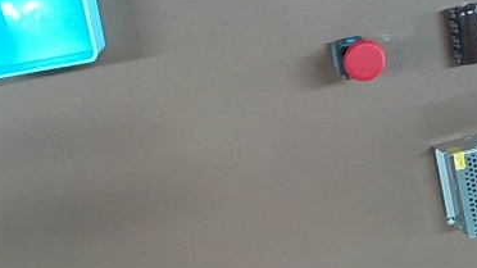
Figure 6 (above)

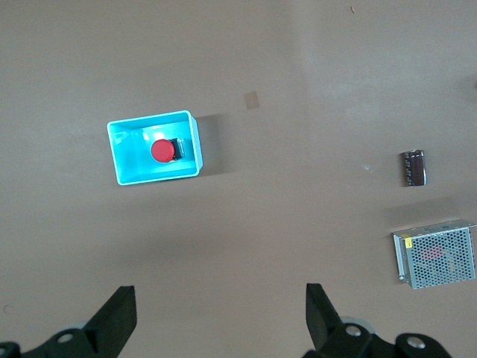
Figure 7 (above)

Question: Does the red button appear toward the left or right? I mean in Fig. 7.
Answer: left

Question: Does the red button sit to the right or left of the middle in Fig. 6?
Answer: right

